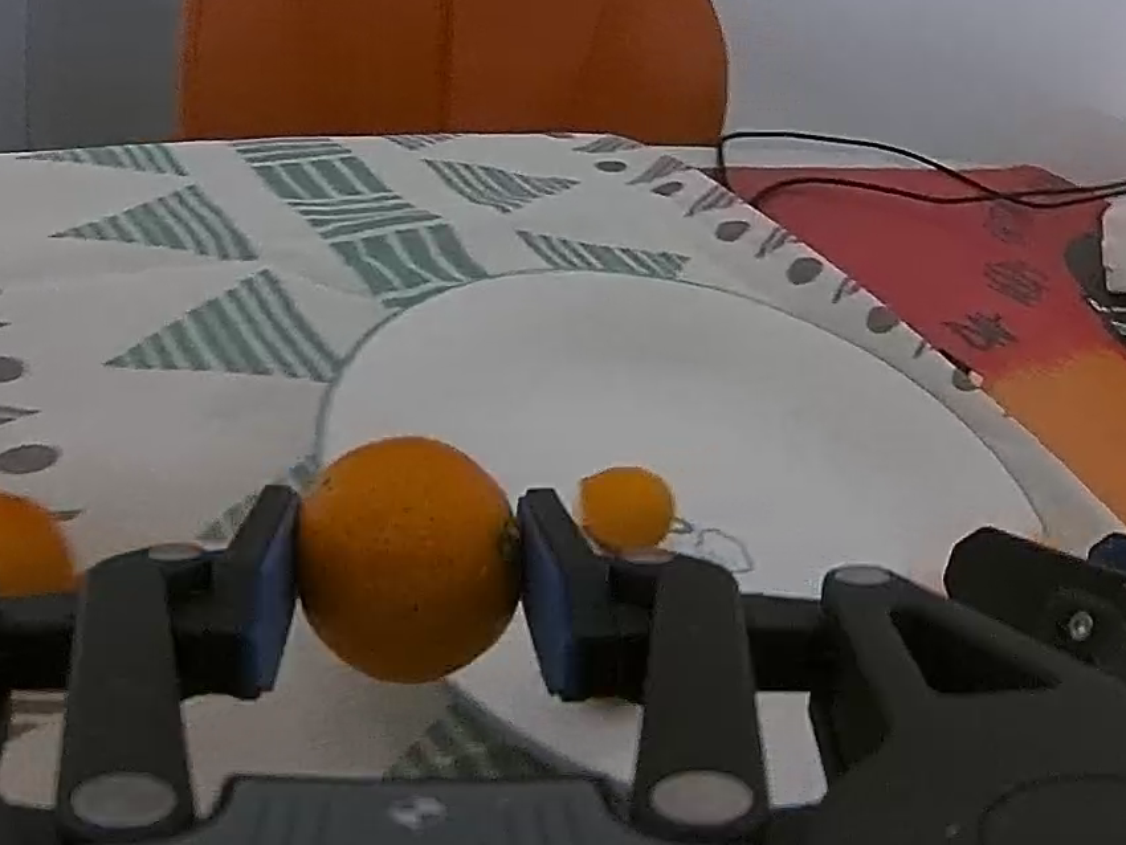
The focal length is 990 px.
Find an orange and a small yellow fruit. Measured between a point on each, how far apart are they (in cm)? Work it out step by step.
Orange: at (406, 526), depth ≈ 12.7 cm
Small yellow fruit: at (625, 507), depth ≈ 25.2 cm
Offset in the image plane ≈ 6.3 cm
Depth offset = 25.2 - 12.7 = 12.5 cm
Distance = sqrt(offset in the image plane^2 + depth offset^2) = sqrt(6.3^2 + 12.5^2) = 14.0 cm
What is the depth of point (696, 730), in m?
0.069
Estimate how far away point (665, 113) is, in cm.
79.6
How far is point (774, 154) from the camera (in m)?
0.643
